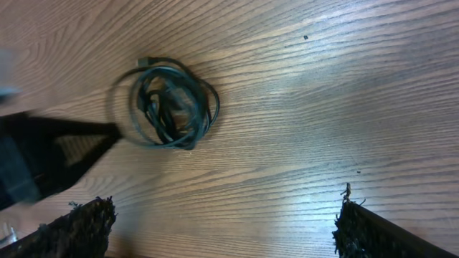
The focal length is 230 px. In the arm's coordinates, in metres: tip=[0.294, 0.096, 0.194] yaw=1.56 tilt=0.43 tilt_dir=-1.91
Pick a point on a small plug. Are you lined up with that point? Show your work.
Small plug: pixel (145, 60)
Going straight down, the gripper lands at: (297, 111)
Error right in the picture: about -0.225 m
Error up in the picture: about 0.056 m
Picture right, in the arm's axes = (cos(yaw), sin(yaw)) = (cos(1.56), sin(1.56)) = (0.011, 1.000)
Picture up, in the arm's axes = (-sin(yaw), cos(yaw)) = (-1.000, 0.011)
Move = error right * picture right + error up * picture up = -0.225 * (0.011, 1.000) + 0.056 * (-1.000, 0.011) = (-0.058, -0.224) m
Target = tip + move = (0.294, 0.096) + (-0.058, -0.224) = (0.236, -0.128) m
Distance to move = sqrt((-0.058)^2 + (-0.224)^2) = 0.231 m
Lined up (within 0.02 m)? 0.231 >= 0.02, so no
